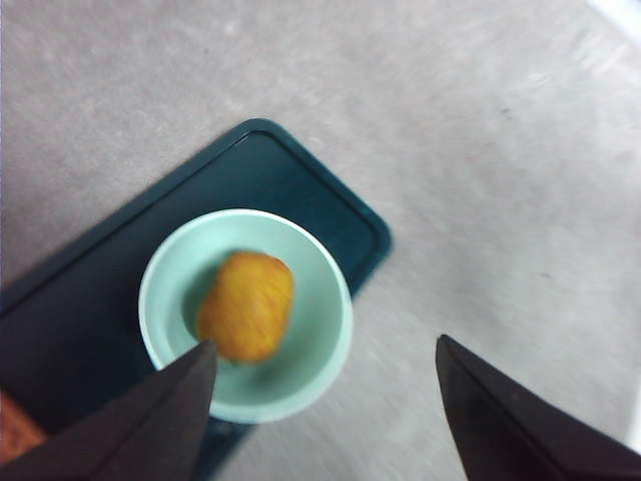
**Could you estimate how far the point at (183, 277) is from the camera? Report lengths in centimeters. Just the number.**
29.6

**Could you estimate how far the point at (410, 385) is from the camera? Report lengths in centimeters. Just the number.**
34.1

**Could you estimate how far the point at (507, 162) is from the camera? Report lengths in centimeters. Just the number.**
48.2

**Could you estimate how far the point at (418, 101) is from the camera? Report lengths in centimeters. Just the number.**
47.5

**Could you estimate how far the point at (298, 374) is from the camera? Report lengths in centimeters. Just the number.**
27.7

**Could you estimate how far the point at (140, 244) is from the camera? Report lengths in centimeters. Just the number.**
31.3

